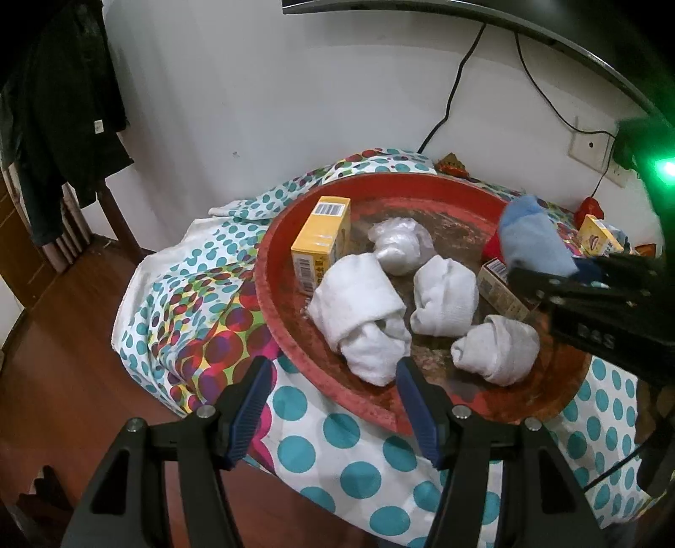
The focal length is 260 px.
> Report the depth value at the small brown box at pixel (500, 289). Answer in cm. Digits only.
18.9
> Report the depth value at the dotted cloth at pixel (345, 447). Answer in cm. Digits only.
13.8
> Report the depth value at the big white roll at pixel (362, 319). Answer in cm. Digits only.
15.1
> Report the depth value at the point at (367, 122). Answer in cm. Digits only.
41.4
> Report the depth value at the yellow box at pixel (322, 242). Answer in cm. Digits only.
19.1
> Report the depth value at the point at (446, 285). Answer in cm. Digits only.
16.9
